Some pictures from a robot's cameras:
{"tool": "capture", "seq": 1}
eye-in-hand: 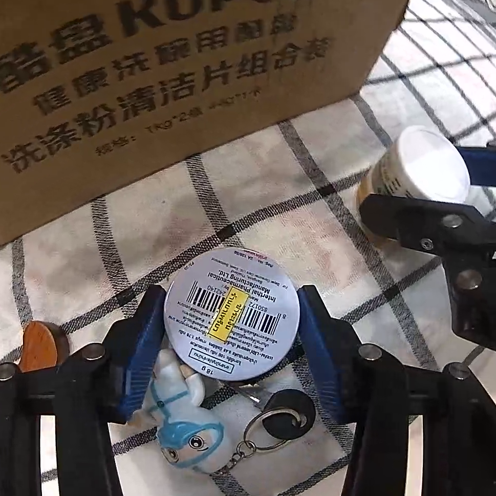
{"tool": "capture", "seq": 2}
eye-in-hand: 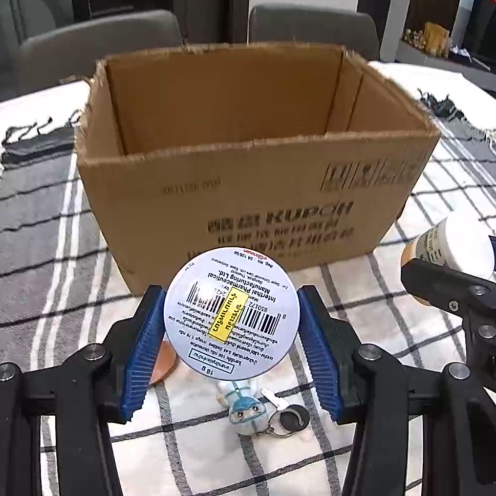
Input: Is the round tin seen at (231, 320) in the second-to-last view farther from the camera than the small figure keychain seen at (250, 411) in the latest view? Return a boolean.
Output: false
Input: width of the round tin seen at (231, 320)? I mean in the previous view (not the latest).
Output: 5cm
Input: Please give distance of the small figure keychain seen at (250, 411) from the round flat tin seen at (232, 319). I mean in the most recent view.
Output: 12cm
